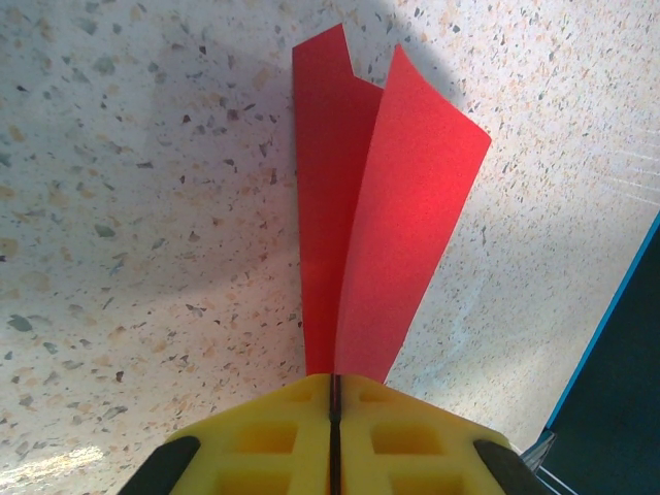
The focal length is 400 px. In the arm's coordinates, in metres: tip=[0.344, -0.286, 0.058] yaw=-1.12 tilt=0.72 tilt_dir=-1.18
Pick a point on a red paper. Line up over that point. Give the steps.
Red paper: at (382, 208)
Spot straight below the gripper: (238, 303)
Gap right in the picture: about 0.054 m
Gap up in the picture: about 0.018 m
Picture right, in the arm's axes = (cos(yaw), sin(yaw)) = (cos(-1.12), sin(-1.12)) = (0.436, -0.900)
Picture up, in the arm's axes = (-sin(yaw), cos(yaw)) = (0.900, 0.436)
Move = gap right * picture right + gap up * picture up = 0.054 * (0.436, -0.900) + 0.018 * (0.900, 0.436) = (0.040, -0.041) m
Goal = tip + move = (0.344, -0.286) + (0.040, -0.041) = (0.384, -0.327) m
Length of the move = sqrt(0.040^2 + (-0.041)^2) = 0.057 m
Lined up before the move (within 0.02 m)? 0.057 >= 0.02, so no
